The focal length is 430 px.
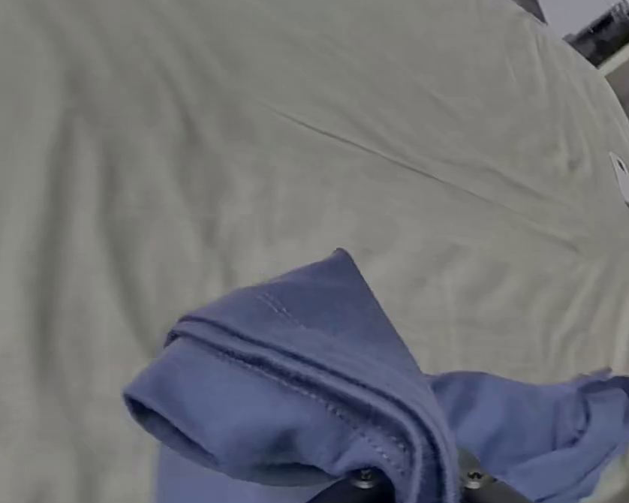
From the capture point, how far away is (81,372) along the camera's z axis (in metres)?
0.203

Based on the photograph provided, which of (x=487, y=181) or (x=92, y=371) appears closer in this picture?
(x=92, y=371)

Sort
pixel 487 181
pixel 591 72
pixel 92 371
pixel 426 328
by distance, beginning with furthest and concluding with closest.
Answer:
pixel 591 72, pixel 487 181, pixel 426 328, pixel 92 371

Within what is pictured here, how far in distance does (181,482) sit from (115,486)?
3.6 centimetres

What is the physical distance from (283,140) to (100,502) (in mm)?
263

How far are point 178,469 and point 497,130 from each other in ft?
1.592

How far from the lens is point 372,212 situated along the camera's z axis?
33.1 centimetres

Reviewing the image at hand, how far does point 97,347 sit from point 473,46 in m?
0.594

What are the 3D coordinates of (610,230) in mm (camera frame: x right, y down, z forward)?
(450, -36, 546)

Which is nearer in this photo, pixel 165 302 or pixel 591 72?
pixel 165 302

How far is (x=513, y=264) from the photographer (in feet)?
1.287

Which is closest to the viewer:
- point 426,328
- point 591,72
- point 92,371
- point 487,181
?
point 92,371

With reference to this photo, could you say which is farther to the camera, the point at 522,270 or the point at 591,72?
the point at 591,72

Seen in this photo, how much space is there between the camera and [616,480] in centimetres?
34.1

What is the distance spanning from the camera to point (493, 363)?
0.329m

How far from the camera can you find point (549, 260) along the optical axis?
1.402ft

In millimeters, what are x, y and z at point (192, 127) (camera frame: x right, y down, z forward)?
(-87, -84, 285)

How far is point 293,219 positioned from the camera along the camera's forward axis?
0.969ft

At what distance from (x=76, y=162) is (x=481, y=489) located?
266 mm

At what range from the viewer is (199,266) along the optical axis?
0.254 meters

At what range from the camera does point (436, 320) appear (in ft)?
1.043

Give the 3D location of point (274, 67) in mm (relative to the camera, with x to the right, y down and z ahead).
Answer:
(-39, -154, 344)

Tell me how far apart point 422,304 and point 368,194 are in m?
0.096
